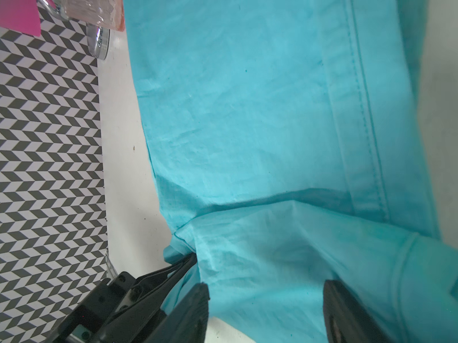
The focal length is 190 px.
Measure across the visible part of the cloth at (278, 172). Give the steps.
Physical span ≈ 21.0 cm
Endpoints: (157, 188), (423, 154)
Apparent span = √((423 − 157)² + (188 − 154)²) = 268 px
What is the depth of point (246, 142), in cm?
13.2
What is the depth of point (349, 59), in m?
0.09
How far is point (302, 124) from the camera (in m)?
0.11
